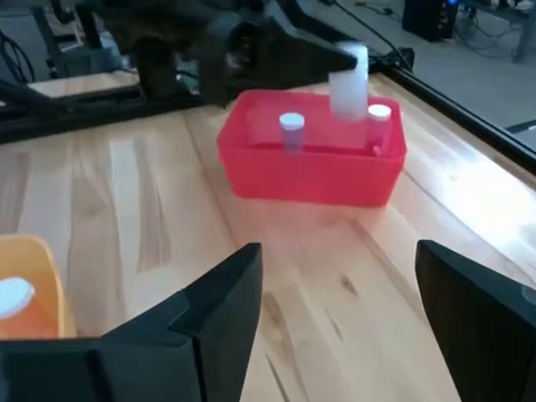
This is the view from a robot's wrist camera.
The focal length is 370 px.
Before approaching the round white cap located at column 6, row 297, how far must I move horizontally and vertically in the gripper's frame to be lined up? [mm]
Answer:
200 millimeters to the left / 80 millimeters down
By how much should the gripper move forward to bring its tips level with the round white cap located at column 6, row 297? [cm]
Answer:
9.0 centimeters
